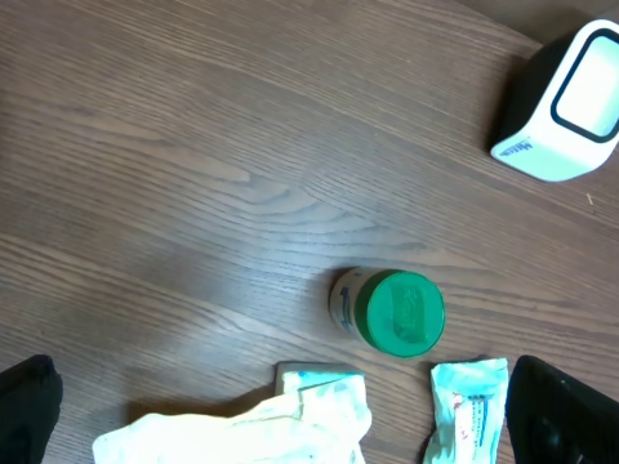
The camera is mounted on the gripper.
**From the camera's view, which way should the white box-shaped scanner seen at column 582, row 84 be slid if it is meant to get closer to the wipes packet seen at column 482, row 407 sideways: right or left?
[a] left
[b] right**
[a] left

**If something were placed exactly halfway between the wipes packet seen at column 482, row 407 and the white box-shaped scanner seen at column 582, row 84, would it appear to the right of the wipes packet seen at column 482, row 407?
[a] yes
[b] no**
[a] yes

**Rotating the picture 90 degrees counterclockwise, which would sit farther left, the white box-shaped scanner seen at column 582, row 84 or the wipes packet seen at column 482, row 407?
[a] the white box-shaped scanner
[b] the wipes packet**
[a] the white box-shaped scanner

